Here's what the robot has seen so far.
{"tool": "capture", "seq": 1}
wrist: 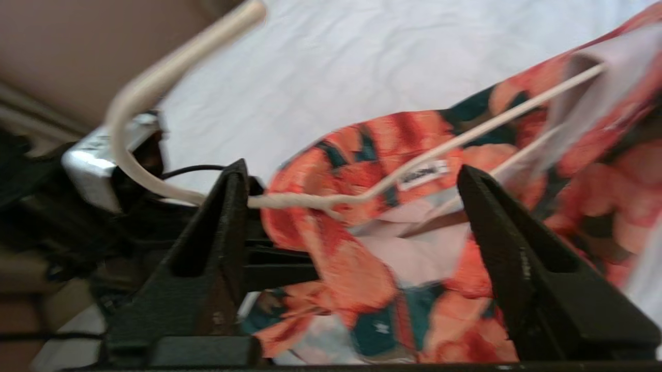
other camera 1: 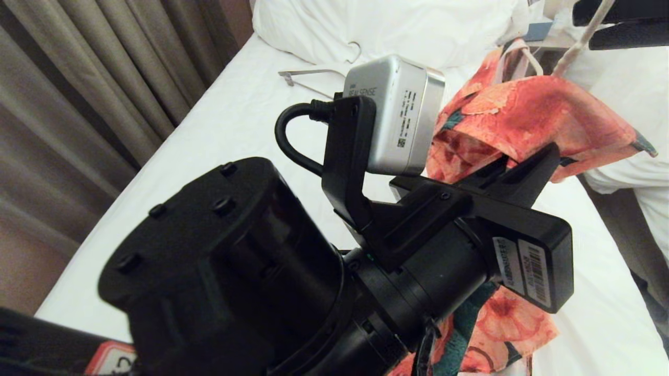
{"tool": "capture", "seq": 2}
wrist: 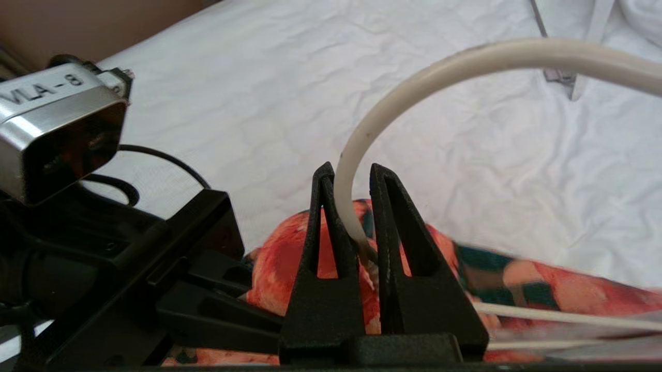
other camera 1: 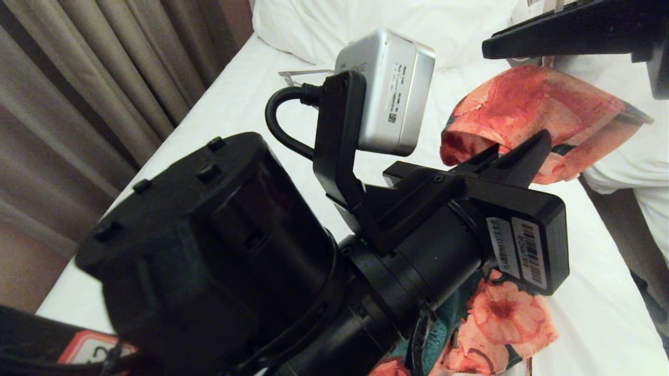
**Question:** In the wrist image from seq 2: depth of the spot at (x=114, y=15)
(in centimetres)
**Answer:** Relative to the camera, the spot at (x=114, y=15) sits at a depth of 125.0 centimeters.

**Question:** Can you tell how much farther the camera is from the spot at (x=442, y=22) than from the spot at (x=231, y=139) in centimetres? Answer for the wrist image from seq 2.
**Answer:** Measured from the camera, the spot at (x=442, y=22) sits behind the spot at (x=231, y=139) by 9.4 centimeters.

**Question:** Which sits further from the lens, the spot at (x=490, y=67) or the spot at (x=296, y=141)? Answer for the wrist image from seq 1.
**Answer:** Looking at the spot at (x=296, y=141) and the spot at (x=490, y=67), the one further back is the spot at (x=296, y=141).

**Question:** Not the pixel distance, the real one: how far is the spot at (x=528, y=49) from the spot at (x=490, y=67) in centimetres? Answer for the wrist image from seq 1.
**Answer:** The actual distance between the spot at (x=528, y=49) and the spot at (x=490, y=67) is close to 6.3 centimeters.

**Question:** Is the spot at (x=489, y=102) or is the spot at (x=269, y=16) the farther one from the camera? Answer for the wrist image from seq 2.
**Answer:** Of the spot at (x=489, y=102) and the spot at (x=269, y=16), the one farther from the camera is the spot at (x=269, y=16).

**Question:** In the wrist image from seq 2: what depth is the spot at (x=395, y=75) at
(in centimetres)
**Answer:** The depth at the spot at (x=395, y=75) is 65.2 centimeters.

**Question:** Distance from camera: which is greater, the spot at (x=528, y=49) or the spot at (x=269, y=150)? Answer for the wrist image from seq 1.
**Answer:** Of the two, the spot at (x=528, y=49) and the spot at (x=269, y=150), the farther is the spot at (x=269, y=150).

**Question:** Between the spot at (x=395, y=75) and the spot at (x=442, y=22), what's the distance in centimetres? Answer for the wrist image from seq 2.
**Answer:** The Euclidean distance from the spot at (x=395, y=75) to the spot at (x=442, y=22) measures 17.9 centimeters.

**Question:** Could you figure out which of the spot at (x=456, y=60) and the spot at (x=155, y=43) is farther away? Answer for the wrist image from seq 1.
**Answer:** Of the spot at (x=456, y=60) and the spot at (x=155, y=43), the one with the larger depth is the spot at (x=155, y=43).

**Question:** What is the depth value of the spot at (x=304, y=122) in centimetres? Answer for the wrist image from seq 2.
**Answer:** Relative to the camera, the spot at (x=304, y=122) sits at a depth of 61.6 centimeters.

